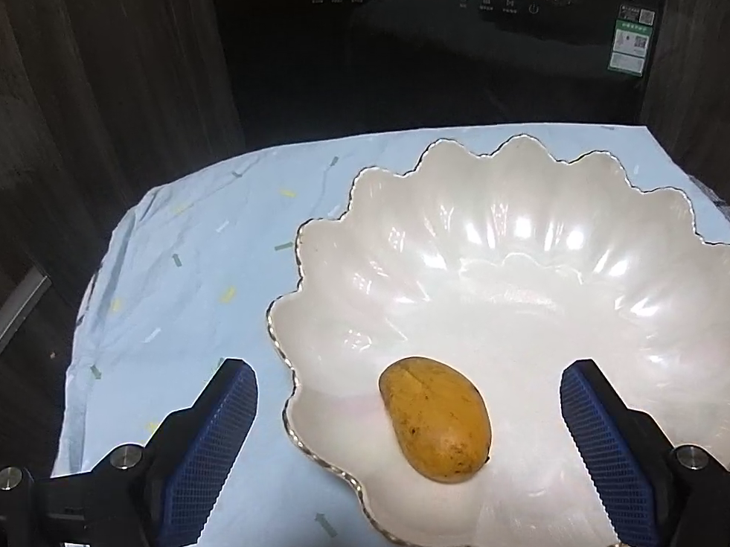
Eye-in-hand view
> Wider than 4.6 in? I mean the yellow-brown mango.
No.
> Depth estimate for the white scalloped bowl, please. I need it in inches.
The camera is 12.8 in from the white scalloped bowl.
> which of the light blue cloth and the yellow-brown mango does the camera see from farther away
The light blue cloth is more distant.
